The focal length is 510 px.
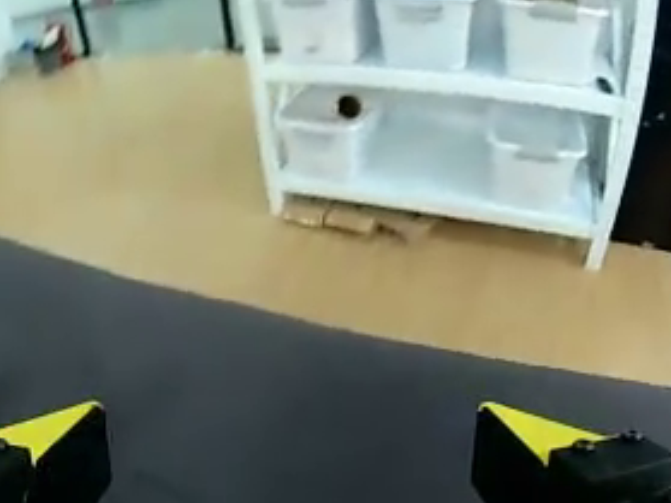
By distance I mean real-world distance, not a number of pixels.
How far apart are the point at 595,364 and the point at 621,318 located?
20.7 cm

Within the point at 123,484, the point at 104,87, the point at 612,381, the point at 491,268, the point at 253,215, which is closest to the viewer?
the point at 123,484

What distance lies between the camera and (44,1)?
12.047ft

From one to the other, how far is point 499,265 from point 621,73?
0.716m

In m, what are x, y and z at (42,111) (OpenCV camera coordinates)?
(-2.008, -0.951, 2.981)

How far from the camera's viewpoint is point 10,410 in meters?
0.365

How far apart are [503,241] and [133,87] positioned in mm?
2633

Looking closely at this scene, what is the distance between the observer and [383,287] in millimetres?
1532

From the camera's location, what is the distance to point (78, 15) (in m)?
3.675

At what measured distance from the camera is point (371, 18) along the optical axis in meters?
1.406

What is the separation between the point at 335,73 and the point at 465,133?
2.219ft

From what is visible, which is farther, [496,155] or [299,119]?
[299,119]

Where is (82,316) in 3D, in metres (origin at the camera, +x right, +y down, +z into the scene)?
(-0.247, 0.066, 0.454)

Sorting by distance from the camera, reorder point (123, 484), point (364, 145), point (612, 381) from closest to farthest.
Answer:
point (123, 484)
point (612, 381)
point (364, 145)

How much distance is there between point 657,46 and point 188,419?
1492mm

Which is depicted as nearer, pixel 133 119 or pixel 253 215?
pixel 253 215

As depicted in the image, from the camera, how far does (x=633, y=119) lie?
118.2 centimetres

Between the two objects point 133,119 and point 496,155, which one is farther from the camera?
point 133,119

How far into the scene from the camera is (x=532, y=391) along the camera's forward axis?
0.363m

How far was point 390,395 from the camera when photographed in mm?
374

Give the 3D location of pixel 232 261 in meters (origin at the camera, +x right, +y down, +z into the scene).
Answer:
(-0.346, 0.033, 1.685)

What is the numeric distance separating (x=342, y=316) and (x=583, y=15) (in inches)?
41.83

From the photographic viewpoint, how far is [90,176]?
2.219 m
